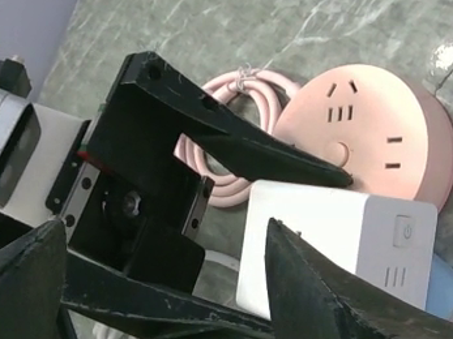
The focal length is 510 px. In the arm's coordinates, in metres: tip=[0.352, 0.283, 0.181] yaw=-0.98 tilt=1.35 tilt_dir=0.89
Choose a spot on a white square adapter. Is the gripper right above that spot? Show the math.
White square adapter: at (377, 237)
Going straight down, the gripper lands at: (445, 276)
Error right in the picture ~ 0.011 m (measured in the arm's xy plane; from this camera angle, the point appears left of the landing spot)
Error up in the picture ~ 0.009 m
Picture right, in the arm's axes = (cos(yaw), sin(yaw)) = (cos(-0.98), sin(-0.98)) = (0.557, -0.830)
Picture up, in the arm's axes = (-sin(yaw), cos(yaw)) = (0.830, 0.557)
Move = error right * picture right + error up * picture up = 0.011 * (0.557, -0.830) + 0.009 * (0.830, 0.557) = (0.014, -0.004) m
Target = tip + move = (0.352, 0.283) + (0.014, -0.004) = (0.366, 0.279) m
Length of the move = sqrt(0.014**2 + (-0.004)**2) = 0.015 m
Lined up (within 0.02 m)? 0.015 < 0.02, so yes
